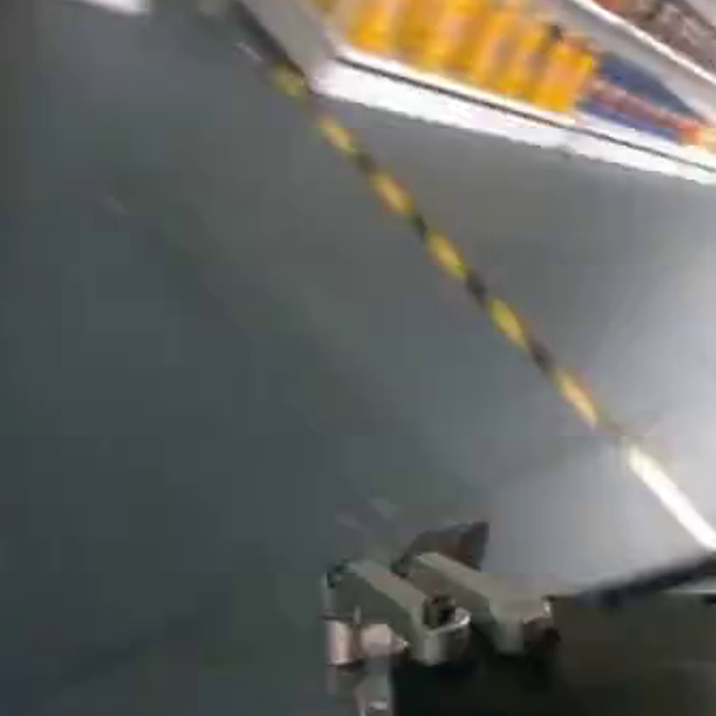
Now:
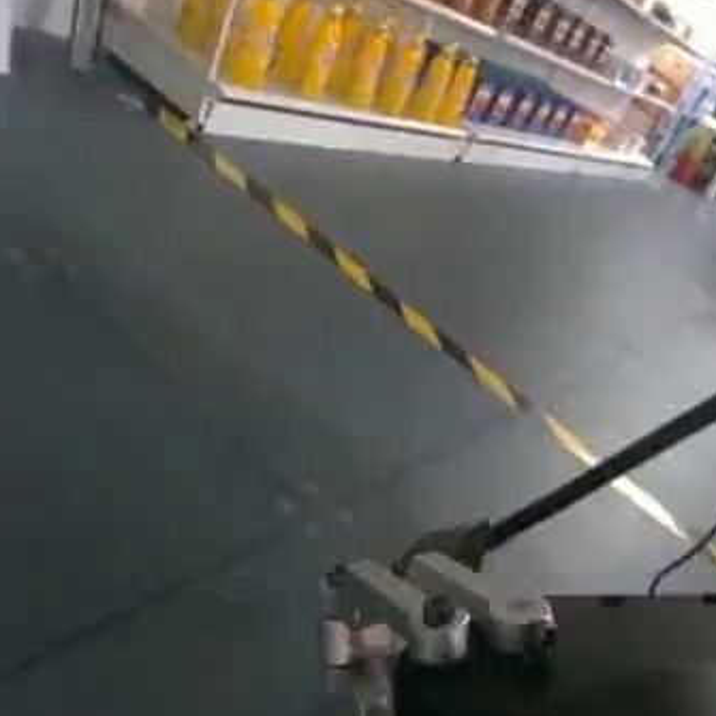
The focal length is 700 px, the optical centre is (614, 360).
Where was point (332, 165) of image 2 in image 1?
[437, 140]
